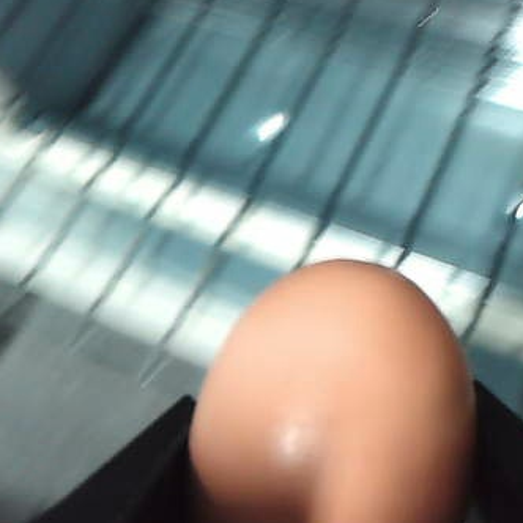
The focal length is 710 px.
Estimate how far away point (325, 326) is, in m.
0.10
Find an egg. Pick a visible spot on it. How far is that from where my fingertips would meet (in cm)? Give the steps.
Where the fingertips would meet: pixel (333, 410), depth: about 12.3 cm
Egg: pixel (334, 422), depth: about 8.9 cm
Ahead = object depth - fingertip depth = 8.9 - 12.3 = -3.4 cm
Right of the fingertips: about 0.0 cm
Down from the fingertips: about -0.7 cm
Straight-line distance = sqrt(ahead^2 + right^2 + down^2) = sqrt((-3.4)^2 + 0.0^2 + (-0.7)^2) = 3.5 cm
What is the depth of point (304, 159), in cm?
25.9
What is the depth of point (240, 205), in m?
0.23
